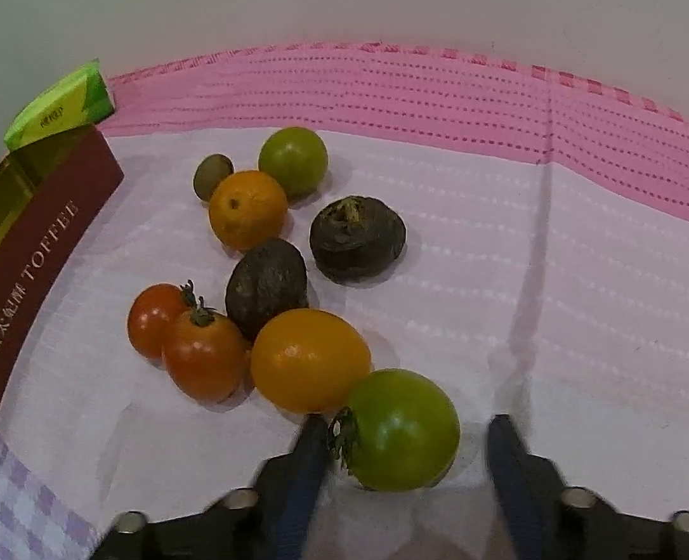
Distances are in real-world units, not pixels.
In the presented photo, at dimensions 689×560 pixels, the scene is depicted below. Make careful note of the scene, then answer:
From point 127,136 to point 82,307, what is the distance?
0.618ft

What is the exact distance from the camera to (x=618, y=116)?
0.22 m

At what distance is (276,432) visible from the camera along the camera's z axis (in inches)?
5.08

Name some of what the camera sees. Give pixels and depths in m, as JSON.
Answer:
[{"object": "green tomato", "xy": [400, 431], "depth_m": 0.095}, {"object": "tablecloth", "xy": [630, 304], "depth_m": 0.135}, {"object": "orange tomato", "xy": [309, 359], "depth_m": 0.113}]

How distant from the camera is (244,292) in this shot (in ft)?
0.46

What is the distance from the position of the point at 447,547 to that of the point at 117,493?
126 millimetres

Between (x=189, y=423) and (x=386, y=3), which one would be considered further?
(x=386, y=3)

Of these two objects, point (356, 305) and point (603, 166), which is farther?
point (603, 166)

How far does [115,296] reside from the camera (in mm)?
181

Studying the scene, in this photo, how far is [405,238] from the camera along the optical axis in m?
0.16

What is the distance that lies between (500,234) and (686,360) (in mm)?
103

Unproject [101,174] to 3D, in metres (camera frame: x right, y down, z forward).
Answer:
(-0.173, -0.077, 0.232)

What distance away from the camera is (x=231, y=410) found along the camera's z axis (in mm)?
136

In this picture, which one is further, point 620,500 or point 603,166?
point 603,166

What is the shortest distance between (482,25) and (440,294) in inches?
10.19

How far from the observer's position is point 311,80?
0.942 feet

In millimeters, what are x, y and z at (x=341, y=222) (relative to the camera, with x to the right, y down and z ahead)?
(-1, -22, 152)

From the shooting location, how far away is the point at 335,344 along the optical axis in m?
0.12
